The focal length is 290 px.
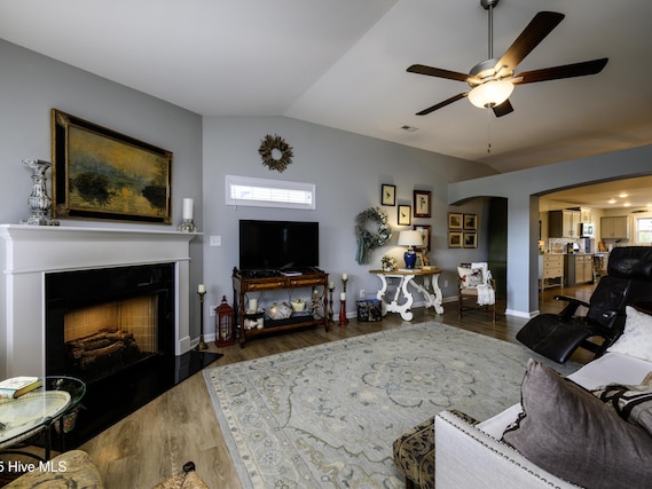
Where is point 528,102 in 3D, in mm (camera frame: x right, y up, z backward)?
(2386, 1668, -3398)

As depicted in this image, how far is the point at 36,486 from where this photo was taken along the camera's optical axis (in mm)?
980

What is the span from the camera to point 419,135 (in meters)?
4.59

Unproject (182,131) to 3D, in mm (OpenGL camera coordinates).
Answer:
(-1569, 1245, -3219)

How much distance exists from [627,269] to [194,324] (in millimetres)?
4688

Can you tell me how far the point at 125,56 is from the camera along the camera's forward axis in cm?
227

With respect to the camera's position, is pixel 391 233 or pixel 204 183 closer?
pixel 204 183

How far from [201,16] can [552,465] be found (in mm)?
2785

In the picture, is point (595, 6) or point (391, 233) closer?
point (595, 6)

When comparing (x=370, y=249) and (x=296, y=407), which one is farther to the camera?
(x=370, y=249)

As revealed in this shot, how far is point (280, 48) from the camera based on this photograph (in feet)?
7.78

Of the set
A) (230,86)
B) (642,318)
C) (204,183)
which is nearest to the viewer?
(642,318)

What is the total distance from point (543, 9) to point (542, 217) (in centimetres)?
688

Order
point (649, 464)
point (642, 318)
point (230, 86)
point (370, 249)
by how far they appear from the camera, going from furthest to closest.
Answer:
point (370, 249) > point (230, 86) > point (642, 318) > point (649, 464)

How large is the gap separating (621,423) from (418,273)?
370 centimetres

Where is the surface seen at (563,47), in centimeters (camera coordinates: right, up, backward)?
(202, 167, -245)

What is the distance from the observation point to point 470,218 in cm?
598

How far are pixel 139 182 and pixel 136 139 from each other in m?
0.41

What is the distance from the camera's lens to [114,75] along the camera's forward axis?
98.7 inches

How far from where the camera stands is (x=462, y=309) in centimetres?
453

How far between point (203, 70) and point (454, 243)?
507 centimetres

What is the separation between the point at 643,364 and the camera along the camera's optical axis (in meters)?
1.83

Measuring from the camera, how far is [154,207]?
293cm
